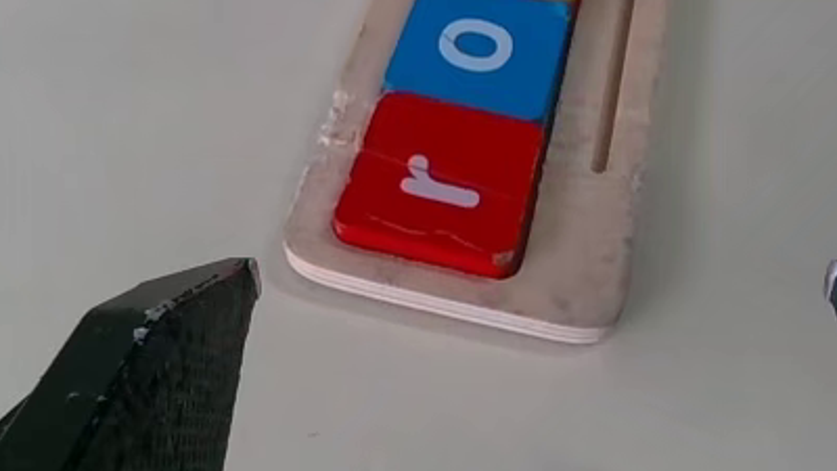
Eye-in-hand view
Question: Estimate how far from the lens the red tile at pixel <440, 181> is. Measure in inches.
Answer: I'd say 5.5 inches.

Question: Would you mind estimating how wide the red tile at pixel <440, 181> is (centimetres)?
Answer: Probably around 3.1 centimetres.

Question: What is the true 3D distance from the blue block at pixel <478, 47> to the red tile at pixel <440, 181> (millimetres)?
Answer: About 31 millimetres.

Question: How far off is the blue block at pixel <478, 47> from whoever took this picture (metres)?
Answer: Depth: 0.155 metres.

